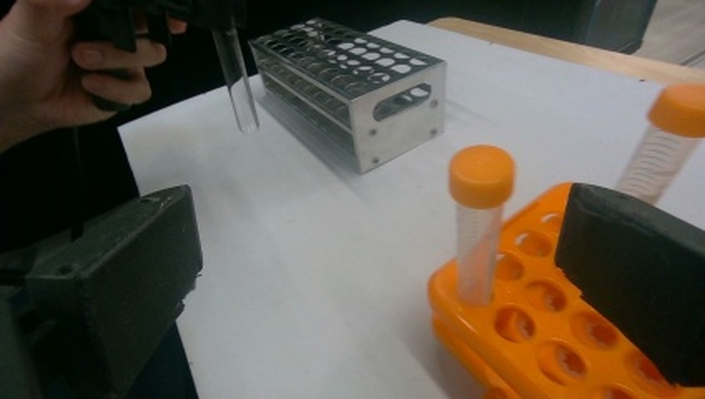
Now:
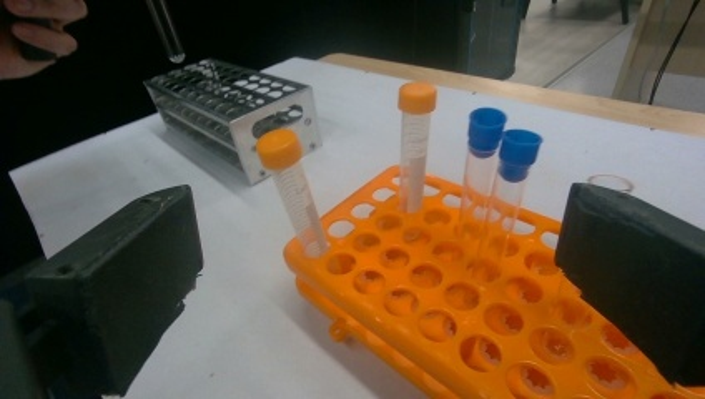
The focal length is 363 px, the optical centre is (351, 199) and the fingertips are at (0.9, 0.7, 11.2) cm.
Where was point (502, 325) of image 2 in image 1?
out of view
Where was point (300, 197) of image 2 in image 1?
[489, 242]
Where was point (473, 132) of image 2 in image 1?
out of view
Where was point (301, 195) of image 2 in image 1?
[489, 240]
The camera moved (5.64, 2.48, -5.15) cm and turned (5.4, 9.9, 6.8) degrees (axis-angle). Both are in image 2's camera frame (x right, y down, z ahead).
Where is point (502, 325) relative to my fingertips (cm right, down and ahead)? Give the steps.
Same point in image 1: out of view, so can't triangulate
Depth by eye ~ 17.8 cm
Right of the camera = (x - centre x) * depth / focal length = (502 - 351) * 17.8 / 363 = 7.4 cm
Down from the camera = (y - centre y) * depth / focal length = (325 - 199) * 17.8 / 363 = 6.2 cm
From the fingertips = (right, down, depth) - fingertips = (7.4, 6.2, 17.8) - (0.9, 0.7, 11.2) = (6.5, 5.5, 6.6) cm
Between the fingers? no
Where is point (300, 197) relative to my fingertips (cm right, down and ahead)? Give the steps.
Same point in image 1: (489, 242)
Lens distortion: small
Without the rotation = (489, 242) rotated by (-5.4, -9.9, -6.8) degrees = (428, 262)
Parallax in x = 428 - 300 = 128 px
Pixels from centre = 428 - 351 = 77 px
Depth = (focal length * move right - pixels from centre * move ahead) / parallax = (363 * 5.64 - 77 * (-5.15)) / 128 = (2047.32 - (-396.55)) / 128 = 2443.87 / 128 = 19.1 cm
Right of the camera = (x - centre x) * depth / focal length = (300 - 351) * 19.1 / 363 = -2.7 cm
Down from the camera = (y - centre y) * depth / focal length = (197 - 199) * 19.1 / 363 = -0.1 cm
From the fingertips = (right, down, depth) - fingertips = (-2.7, -0.1, 19.1) - (0.9, 0.7, 11.2) = (-3.6, -0.8, 7.9) cm
Between the fingers? no
